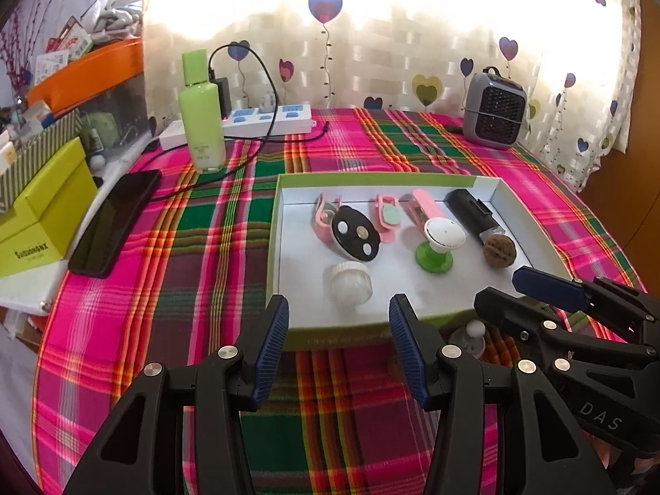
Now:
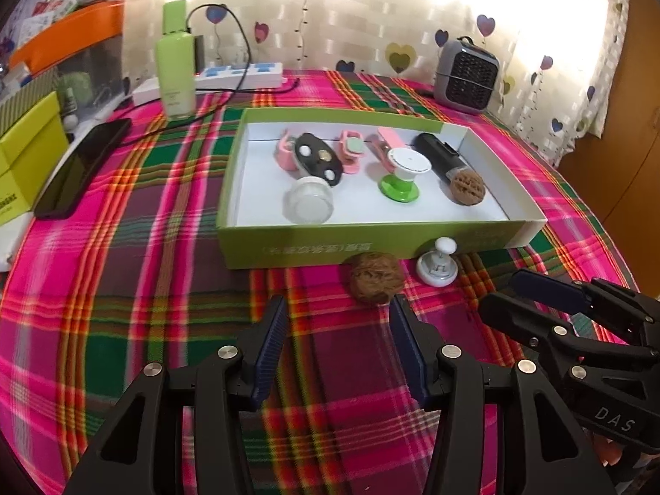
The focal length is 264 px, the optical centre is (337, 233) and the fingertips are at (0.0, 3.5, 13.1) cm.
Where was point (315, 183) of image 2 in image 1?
[354, 269]
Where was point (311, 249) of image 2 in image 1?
[353, 338]
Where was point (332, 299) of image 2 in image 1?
[370, 379]
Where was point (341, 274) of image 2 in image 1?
[379, 355]
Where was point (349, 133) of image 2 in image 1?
[385, 198]
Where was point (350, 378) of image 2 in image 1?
[384, 445]
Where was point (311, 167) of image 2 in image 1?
[349, 243]
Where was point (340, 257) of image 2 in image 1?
[379, 340]
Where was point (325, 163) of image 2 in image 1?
[362, 240]
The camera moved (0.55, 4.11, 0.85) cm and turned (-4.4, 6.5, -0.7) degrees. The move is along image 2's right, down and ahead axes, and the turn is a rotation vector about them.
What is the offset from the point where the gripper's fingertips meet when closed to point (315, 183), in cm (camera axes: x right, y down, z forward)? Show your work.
Same point in image 1: (354, 269)
Lens distortion: small
Corrected for the turn = (354, 269) rotated by (4.4, -6.5, 0.7) degrees = (324, 249)
Disparity in y = 249 - 183 = 66 px
Pixels from centre = 249 - 233 = 16 px
Depth = (focal length * move down - pixels from centre * move ahead) / disparity = (264 * 4.11 - 16 * 0.85) / 66 = (1085.04 - 13.6) / 66 = 1071.44 / 66 = 16.2 cm
Right of the camera = (x - centre x) * depth / focal length = (315 - 337) * 16.2 / 264 = -1.3 cm
Down from the camera = (y - centre y) * depth / focal length = (183 - 233) * 16.2 / 264 = -3.1 cm
Offset = (right, down, depth) - fingertips = (-1.3, -3.1, 16.2) - (0.0, 3.5, 13.1) = (-1.3, -6.6, 3.1) cm
Between the fingers? no
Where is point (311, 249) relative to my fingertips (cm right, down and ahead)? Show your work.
Same point in image 1: (353, 338)
Lens distortion: too large to triangulate
Estimated depth ~ 13.9 cm
Right of the camera = (x - centre x) * depth / focal length = (311 - 337) * 13.9 / 264 = -1.4 cm
Down from the camera = (y - centre y) * depth / focal length = (249 - 233) * 13.9 / 264 = 0.8 cm
Offset = (right, down, depth) - fingertips = (-1.4, 0.8, 13.9) - (0.0, 3.5, 13.1) = (-1.4, -2.7, 0.8) cm
Between the fingers? no
